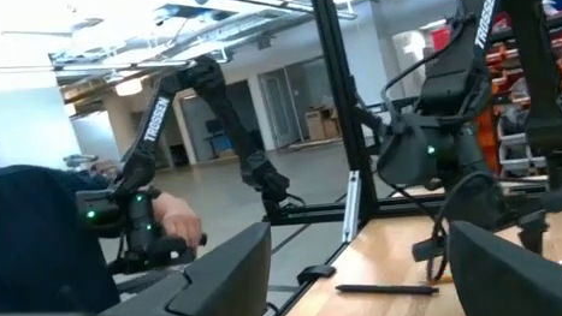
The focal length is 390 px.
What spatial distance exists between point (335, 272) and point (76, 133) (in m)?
5.06

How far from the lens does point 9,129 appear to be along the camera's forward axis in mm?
4424

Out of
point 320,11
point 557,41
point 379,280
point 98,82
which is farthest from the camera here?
point 98,82

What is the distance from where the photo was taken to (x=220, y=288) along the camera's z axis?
6.8cm

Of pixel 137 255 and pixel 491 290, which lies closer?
pixel 491 290

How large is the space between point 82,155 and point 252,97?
218.0cm

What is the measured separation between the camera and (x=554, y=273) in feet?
0.22

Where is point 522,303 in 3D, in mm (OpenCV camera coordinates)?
(45, 27, 67)

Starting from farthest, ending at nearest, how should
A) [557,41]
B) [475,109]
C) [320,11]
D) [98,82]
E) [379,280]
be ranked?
[98,82], [557,41], [320,11], [379,280], [475,109]

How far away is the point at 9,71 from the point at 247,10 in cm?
272.7

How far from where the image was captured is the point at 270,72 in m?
5.15

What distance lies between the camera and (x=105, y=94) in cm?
499.2

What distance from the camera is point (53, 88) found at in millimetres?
4900

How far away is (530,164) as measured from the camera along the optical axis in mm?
1988

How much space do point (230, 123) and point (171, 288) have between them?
798mm

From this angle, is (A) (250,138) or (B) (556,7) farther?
(B) (556,7)

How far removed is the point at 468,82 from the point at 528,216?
162mm

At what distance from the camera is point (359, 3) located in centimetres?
480.9

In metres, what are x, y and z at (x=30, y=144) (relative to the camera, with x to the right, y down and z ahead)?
(-2.736, -0.140, 4.550)

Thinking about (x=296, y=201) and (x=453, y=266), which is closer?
(x=453, y=266)

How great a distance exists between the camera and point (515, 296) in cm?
6.9

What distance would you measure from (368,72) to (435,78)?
183.01 inches

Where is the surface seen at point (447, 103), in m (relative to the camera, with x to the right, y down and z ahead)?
(0.192, -0.062, 0.432)
